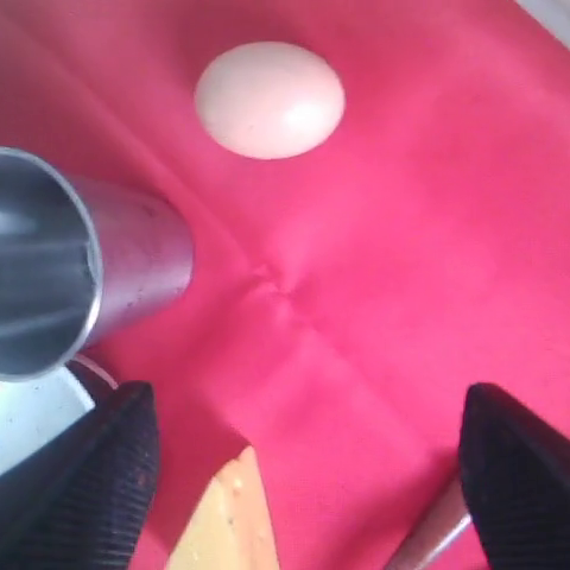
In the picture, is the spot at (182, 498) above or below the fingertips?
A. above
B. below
B.
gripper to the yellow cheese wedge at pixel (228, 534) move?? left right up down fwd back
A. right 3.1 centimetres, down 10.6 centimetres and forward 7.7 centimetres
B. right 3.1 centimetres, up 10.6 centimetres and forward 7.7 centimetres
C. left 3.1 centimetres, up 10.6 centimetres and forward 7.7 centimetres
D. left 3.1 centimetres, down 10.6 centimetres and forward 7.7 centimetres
D.
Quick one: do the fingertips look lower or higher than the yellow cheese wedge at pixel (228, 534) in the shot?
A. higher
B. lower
A.
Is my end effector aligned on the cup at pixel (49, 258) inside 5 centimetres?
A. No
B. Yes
A.
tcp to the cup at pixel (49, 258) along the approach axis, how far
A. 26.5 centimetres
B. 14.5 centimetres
B.
